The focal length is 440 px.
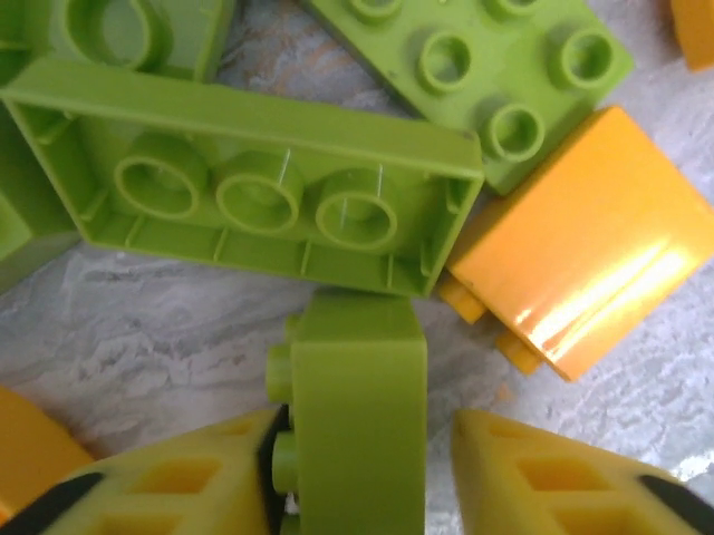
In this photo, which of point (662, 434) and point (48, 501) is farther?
point (662, 434)

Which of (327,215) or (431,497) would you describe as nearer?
(327,215)

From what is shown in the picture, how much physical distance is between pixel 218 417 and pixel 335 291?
0.040m

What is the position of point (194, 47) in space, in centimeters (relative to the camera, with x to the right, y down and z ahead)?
(-2.7, -3.6, 7.0)

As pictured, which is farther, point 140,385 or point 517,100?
point 140,385

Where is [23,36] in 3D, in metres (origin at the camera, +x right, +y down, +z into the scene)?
(-0.054, -0.037, 0.069)

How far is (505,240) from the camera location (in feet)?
0.243

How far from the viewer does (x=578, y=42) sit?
2.80 inches

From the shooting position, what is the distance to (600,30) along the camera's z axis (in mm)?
69

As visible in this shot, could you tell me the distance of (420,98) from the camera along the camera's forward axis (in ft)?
0.246

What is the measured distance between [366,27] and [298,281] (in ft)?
0.160

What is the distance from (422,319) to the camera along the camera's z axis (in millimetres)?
92

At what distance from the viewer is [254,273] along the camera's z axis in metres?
0.090

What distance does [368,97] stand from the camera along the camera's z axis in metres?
0.084

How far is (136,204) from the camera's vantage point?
2.80 inches

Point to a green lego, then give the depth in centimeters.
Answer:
(357, 424), 6.2 centimeters

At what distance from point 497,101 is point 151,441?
10.1 cm

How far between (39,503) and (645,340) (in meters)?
0.110
